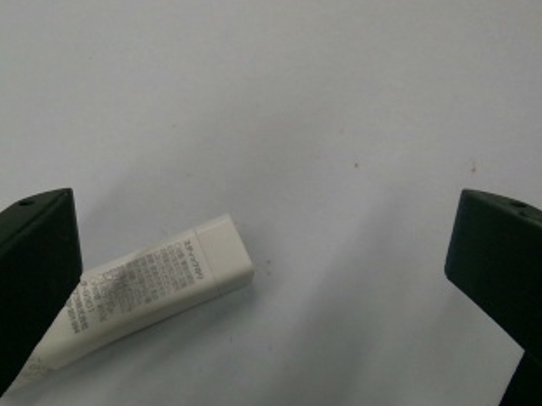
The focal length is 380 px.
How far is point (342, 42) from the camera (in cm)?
16.2
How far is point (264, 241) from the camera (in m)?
0.133
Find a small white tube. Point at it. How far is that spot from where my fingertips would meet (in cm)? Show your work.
Where the fingertips would meet: pixel (269, 203), depth: about 11.2 cm
Small white tube: pixel (136, 290), depth: about 10.8 cm
Forward = object depth - fingertip depth = 10.8 - 11.2 = -0.4 cm
Right of the fingertips: about -3.8 cm
Down from the fingertips: about 2.5 cm
Distance = sqrt(forward^2 + right^2 + down^2) = sqrt((-0.4)^2 + (-3.8)^2 + 2.5^2) = 4.6 cm
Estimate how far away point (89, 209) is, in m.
0.140
